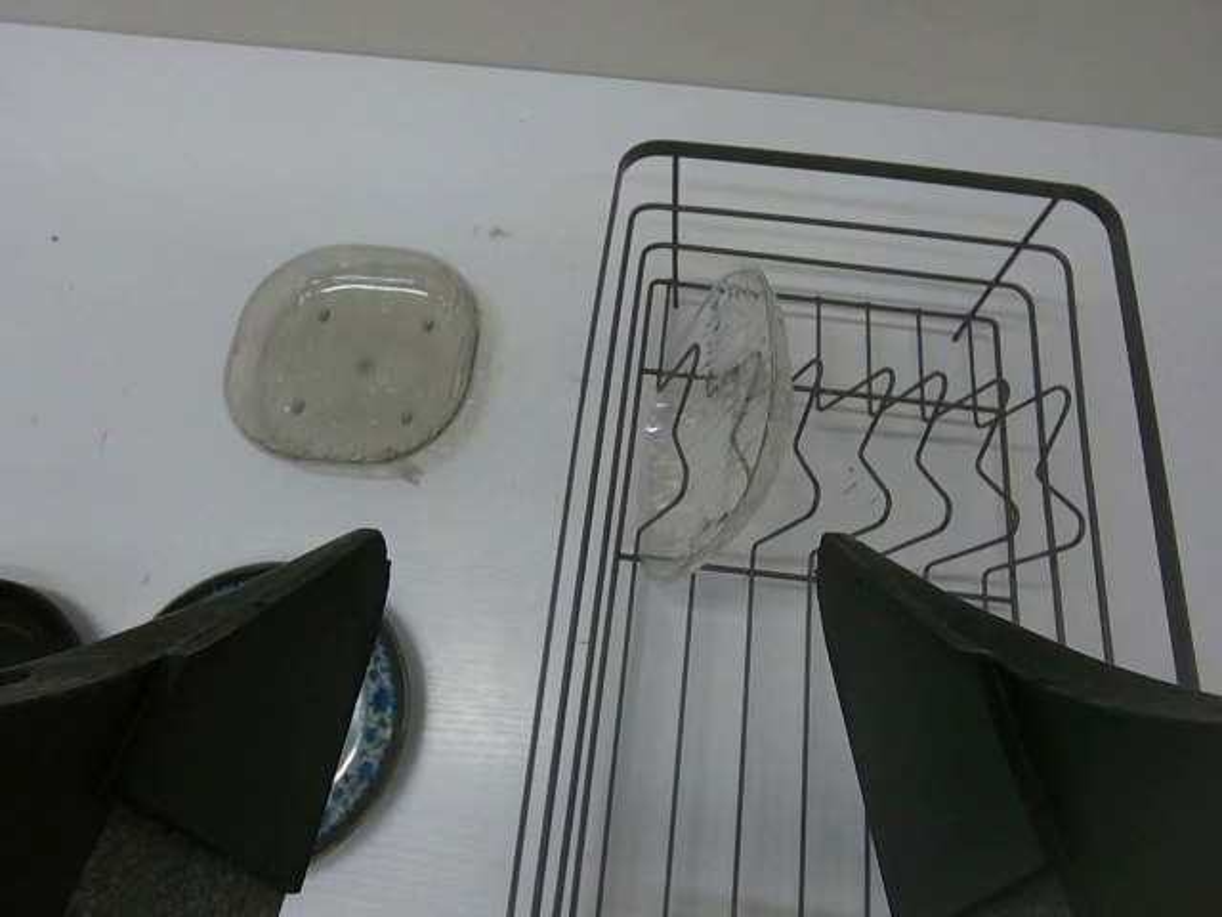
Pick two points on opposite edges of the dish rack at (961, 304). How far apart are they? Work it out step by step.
Actual size ≈ 28.8 cm
Edges: (561, 522), (1183, 595)
Apparent size = √((1183 − 561)² + (595 − 522)²) = 626 px
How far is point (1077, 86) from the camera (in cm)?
50.1
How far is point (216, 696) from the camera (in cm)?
8.9
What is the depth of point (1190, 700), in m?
0.068
